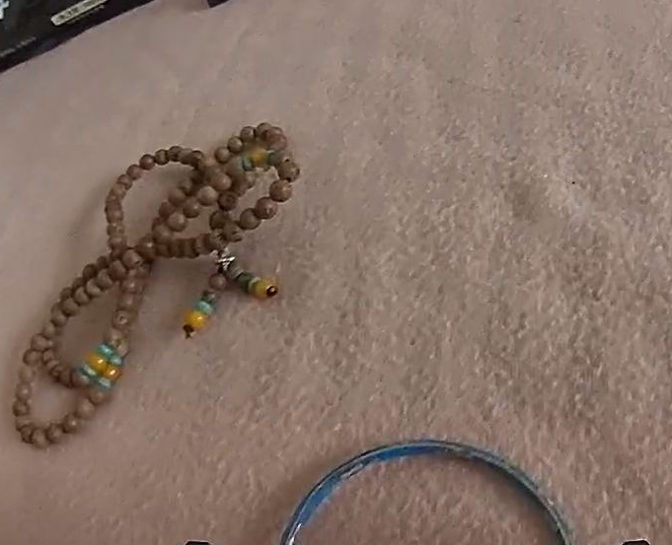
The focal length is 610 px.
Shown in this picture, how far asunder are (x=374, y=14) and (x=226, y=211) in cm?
13.5

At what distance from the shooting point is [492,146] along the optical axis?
195 mm

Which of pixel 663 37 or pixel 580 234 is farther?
pixel 663 37

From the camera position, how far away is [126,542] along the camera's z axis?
15.4 cm

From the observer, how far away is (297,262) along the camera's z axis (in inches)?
7.48

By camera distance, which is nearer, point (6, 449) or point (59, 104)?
point (6, 449)

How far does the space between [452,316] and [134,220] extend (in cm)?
13.6

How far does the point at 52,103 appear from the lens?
33.1 cm

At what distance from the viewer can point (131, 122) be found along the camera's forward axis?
0.279 metres

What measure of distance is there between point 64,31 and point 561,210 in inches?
14.84

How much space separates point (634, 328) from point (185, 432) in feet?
0.418

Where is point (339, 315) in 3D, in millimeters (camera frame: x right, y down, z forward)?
(1, 12, 173)

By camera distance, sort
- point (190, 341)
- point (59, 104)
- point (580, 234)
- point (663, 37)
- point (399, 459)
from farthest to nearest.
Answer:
1. point (59, 104)
2. point (663, 37)
3. point (190, 341)
4. point (580, 234)
5. point (399, 459)

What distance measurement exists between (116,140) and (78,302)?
9.8cm

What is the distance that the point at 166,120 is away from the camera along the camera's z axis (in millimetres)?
268

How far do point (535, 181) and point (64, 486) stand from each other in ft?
0.579

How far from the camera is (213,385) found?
0.569 ft

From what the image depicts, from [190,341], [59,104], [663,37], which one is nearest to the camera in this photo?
[190,341]

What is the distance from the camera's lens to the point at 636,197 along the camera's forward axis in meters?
0.166

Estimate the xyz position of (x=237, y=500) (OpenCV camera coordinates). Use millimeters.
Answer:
(-27, 59, 150)

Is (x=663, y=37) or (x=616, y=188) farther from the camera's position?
(x=663, y=37)

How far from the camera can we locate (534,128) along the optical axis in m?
0.195

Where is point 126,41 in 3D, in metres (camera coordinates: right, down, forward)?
(-0.131, -0.146, 0.343)
